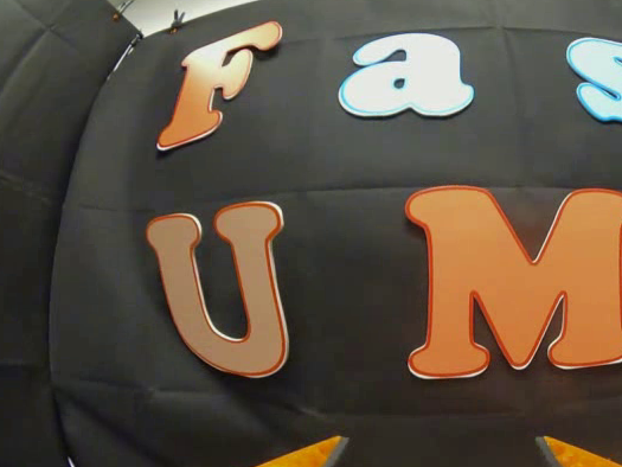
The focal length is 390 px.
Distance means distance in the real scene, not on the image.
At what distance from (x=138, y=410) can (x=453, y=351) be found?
669mm

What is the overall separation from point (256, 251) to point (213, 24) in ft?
2.348

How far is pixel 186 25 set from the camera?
88.2 centimetres

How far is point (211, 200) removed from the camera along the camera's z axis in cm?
67.4

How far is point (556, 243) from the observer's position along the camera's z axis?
47.9cm

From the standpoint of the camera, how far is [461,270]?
20.50 inches

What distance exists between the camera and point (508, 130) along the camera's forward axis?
535 mm

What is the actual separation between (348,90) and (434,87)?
15.1 cm

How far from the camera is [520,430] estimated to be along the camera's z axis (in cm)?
47.6

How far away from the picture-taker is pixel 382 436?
21.69 inches

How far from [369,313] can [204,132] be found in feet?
1.662

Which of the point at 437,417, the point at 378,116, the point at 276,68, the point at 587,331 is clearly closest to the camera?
the point at 587,331

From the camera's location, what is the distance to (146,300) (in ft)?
2.286

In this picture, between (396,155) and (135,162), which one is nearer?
(396,155)

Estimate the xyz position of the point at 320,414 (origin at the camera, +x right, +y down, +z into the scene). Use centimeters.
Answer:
(-0.4, 34.5, 58.4)

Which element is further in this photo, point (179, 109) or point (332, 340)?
point (179, 109)

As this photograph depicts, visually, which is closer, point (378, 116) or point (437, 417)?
point (437, 417)

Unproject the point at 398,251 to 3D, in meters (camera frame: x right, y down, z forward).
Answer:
(0.132, 0.031, 0.559)

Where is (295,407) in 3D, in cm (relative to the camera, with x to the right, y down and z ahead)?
(-4.6, 33.4, 59.9)

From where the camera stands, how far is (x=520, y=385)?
1.587ft

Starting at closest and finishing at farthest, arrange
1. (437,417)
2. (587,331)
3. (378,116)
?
1. (587,331)
2. (437,417)
3. (378,116)

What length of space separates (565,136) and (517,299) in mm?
323

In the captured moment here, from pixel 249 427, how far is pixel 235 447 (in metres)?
0.075
